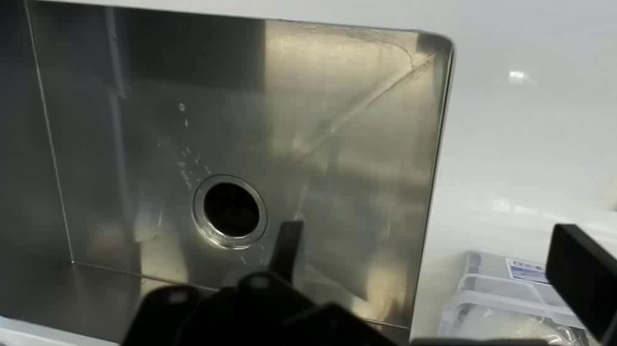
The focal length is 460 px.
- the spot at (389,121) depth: 0.44 metres.
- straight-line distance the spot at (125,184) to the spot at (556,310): 0.55 metres.
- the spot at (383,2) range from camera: 0.37 metres.
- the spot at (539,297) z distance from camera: 0.35 metres.
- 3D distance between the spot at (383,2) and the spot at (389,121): 0.11 metres.
